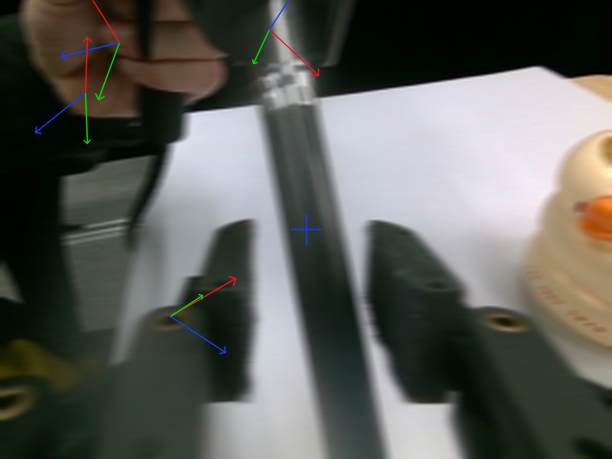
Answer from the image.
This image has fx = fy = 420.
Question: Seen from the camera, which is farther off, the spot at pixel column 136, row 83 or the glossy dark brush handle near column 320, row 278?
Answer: The spot at pixel column 136, row 83.

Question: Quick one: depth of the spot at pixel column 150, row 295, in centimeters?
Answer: 29.7 centimeters.

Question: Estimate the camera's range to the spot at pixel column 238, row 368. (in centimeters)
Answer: 8.0 centimeters.

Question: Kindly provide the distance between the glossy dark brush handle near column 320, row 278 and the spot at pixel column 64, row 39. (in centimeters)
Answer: 19.7 centimeters.

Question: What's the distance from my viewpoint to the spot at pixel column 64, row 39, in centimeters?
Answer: 19.8 centimeters.

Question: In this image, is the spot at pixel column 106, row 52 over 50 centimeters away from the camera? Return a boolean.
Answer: False

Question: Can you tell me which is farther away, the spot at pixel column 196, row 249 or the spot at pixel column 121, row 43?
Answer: The spot at pixel column 196, row 249.

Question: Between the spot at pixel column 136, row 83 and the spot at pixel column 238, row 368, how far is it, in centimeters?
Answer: 18.8 centimeters.

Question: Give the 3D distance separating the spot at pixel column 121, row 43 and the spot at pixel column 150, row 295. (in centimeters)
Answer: 17.7 centimeters.

